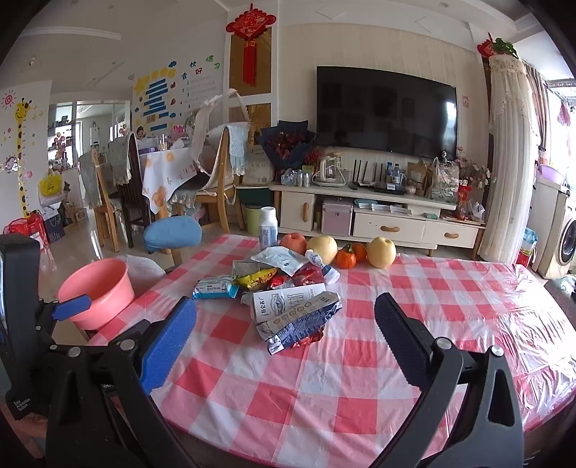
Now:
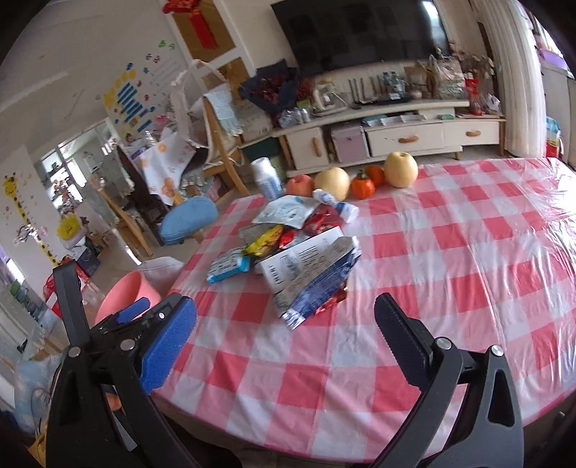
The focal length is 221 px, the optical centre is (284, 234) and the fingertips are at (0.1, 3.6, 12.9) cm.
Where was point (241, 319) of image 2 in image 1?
[220, 337]
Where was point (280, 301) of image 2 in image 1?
[265, 328]
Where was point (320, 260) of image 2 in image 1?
[305, 305]
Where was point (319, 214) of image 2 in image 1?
[309, 270]
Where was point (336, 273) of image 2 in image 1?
[321, 316]
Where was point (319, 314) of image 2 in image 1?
[294, 348]
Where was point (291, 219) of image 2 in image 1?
[285, 266]
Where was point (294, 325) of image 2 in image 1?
[274, 351]
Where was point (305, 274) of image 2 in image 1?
[290, 313]
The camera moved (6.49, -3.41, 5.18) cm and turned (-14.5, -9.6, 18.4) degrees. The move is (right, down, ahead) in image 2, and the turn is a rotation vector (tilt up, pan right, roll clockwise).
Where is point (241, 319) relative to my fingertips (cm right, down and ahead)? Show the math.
Match in image 1: (220, 337)
Lens distortion: noticeable, but triangulation still works here
Corrected for the turn = (220, 337) rotated by (14.5, 9.6, -18.4) degrees = (285, 282)
Disparity in x = 285 − 241 = 44 px
Pixels from centre = 285 − 284 = 1 px
Depth = (focal length × move right − pixels from centre × move ahead) / disparity = (221 × 6.49 − 1 × 5.18) / 44 = (1434.29 − 5.18) / 44 = 1429.11 / 44 = 32.5 cm
Right of the camera ≈ -6.7 cm
Down from the camera ≈ 13.3 cm
Offset = (right, down, depth) − fingertips = (-6.7, 13.3, 32.5) − (0.1, 3.6, 12.9) = (-6.8, 9.7, 19.6) cm
Between the fingers? no
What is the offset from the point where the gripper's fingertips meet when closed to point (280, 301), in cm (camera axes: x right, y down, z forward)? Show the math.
Match in image 1: (265, 328)
Lens distortion: small
Corrected for the turn = (265, 328) rotated by (14.5, 9.6, -18.4) degrees = (322, 264)
Disparity in x = 322 − 280 = 42 px
Pixels from centre = 322 − 284 = 38 px
Depth = (focal length × move right − pixels from centre × move ahead) / disparity = (221 × 6.49 − 38 × 5.18) / 42 = (1434.29 − 196.84) / 42 = 1237.45 / 42 = 29.5 cm
Right of the camera ≈ -0.6 cm
Down from the camera ≈ 9.2 cm
Offset = (right, down, depth) − fingertips = (-0.6, 9.2, 29.5) − (0.1, 3.6, 12.9) = (-0.7, 5.6, 16.6) cm
Between the fingers? no
